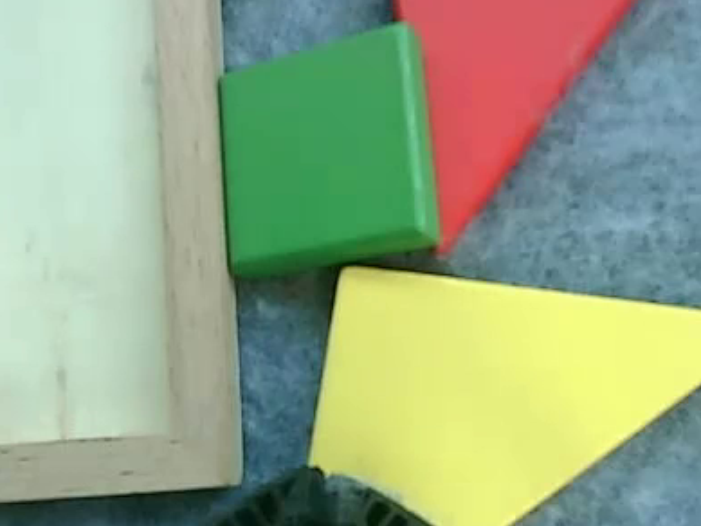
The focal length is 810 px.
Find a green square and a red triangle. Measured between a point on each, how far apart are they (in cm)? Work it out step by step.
Green square: at (325, 146), depth: about 13.2 cm
Red triangle: at (510, 6), depth: about 13.5 cm
Offset across the image: about 3.9 cm
Depth offset = 13.5 - 13.2 = 0.3 cm
Distance = sqrt(offset across the image^2 + depth offset^2) = sqrt(3.9^2 + 0.3^2) = 3.9 cm
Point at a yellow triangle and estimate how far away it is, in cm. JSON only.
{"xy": [501, 395], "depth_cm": 12.5}
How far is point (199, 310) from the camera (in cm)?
13.2
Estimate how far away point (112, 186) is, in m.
0.142
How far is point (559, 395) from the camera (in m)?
0.123
